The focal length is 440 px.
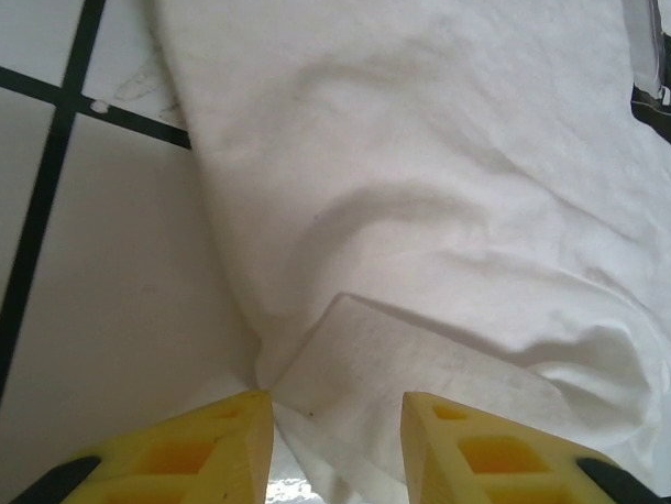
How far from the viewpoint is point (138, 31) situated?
3.76 inches

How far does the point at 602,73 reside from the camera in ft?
0.64

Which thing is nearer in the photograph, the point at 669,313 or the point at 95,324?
the point at 95,324

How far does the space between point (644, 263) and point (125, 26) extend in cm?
23.3

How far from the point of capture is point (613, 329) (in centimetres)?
19.0

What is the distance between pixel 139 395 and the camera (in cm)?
9.4

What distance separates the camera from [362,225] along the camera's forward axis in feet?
0.41

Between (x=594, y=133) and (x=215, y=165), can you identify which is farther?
(x=594, y=133)

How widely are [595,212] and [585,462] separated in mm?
156

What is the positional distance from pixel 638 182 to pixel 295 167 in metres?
0.18

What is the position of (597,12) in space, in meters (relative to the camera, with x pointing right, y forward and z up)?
(0.118, 0.196, 0.108)

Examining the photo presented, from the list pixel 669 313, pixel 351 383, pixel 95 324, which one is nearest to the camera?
pixel 95 324

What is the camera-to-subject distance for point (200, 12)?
0.336 feet

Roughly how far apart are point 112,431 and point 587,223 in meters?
0.19

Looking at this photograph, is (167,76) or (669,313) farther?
(669,313)

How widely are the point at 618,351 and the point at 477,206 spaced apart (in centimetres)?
9.7

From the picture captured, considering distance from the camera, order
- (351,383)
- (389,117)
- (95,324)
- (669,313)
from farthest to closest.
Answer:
(669,313) > (389,117) > (351,383) > (95,324)

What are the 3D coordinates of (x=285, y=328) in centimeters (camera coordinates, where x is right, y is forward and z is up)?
(-1.2, 10.7, -1.9)

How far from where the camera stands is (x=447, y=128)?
14.4 cm

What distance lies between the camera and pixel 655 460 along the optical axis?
0.701 feet

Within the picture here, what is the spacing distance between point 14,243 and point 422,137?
111mm

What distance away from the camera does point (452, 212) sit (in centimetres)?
14.4

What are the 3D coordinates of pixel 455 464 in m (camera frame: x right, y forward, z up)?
(0.017, 0.063, -0.031)
